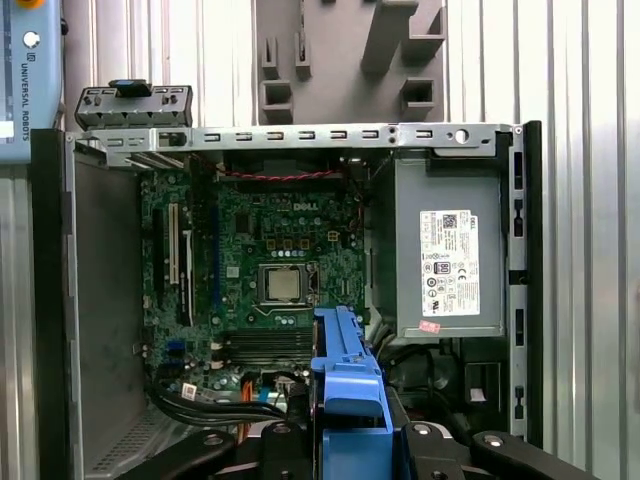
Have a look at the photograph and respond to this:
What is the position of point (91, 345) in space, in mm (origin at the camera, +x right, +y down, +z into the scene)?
(-195, 85, 333)

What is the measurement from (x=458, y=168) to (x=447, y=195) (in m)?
0.02

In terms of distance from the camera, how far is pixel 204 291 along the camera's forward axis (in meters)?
0.39

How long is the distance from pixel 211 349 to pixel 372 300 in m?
0.18

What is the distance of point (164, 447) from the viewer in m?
0.35

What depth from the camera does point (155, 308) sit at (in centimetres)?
43.1

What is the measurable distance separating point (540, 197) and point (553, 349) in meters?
0.26

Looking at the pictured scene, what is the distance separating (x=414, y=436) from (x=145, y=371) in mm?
392

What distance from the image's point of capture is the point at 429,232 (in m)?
0.29

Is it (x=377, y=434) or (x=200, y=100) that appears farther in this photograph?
(x=200, y=100)

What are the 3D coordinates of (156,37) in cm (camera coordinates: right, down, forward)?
(-18.6, -23.5, 44.4)

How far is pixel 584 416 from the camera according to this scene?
45.2cm

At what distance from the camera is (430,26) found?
42.9cm

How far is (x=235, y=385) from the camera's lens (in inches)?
16.69

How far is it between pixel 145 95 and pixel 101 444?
0.30m

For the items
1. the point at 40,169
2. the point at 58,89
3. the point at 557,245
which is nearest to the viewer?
the point at 40,169

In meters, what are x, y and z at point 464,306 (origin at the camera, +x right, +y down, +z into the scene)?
(0.106, 0.045, 0.290)

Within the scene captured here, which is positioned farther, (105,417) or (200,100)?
(200,100)

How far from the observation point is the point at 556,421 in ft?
1.48

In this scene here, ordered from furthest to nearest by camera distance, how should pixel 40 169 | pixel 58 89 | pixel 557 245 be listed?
pixel 557 245
pixel 58 89
pixel 40 169

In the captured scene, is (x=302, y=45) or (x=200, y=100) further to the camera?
(x=200, y=100)

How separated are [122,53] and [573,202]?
54.1 cm

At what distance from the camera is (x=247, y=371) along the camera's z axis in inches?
16.84
